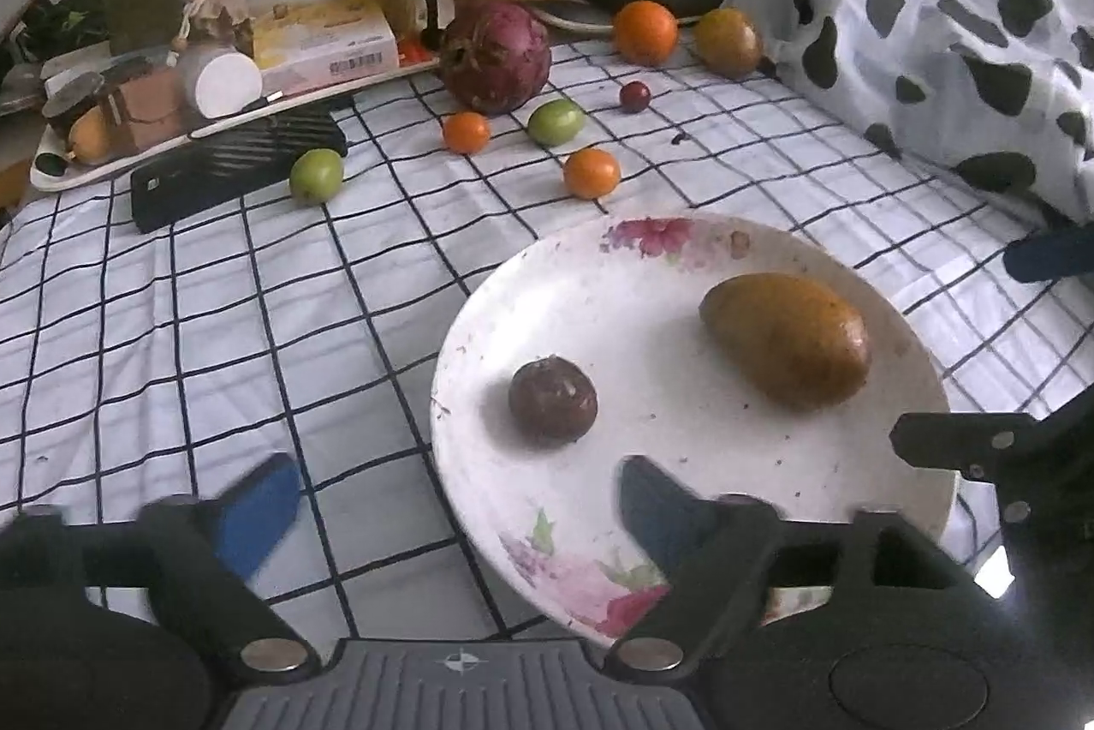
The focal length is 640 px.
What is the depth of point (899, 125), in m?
0.365
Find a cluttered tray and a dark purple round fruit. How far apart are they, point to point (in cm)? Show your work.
Cluttered tray: pixel (157, 127), depth: about 40.0 cm
Dark purple round fruit: pixel (553, 401), depth: about 22.4 cm
Offset in the image plane: about 29.7 cm
Depth offset = 40.0 - 22.4 = 17.6 cm
Distance = sqrt(offset in the image plane^2 + depth offset^2) = sqrt(29.7^2 + 17.6^2) = 34.5 cm
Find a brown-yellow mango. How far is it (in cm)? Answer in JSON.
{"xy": [787, 341], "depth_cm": 21.9}
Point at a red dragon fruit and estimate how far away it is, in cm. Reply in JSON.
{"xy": [496, 58], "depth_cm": 37.2}
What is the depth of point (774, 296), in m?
0.230
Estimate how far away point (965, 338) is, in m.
0.250
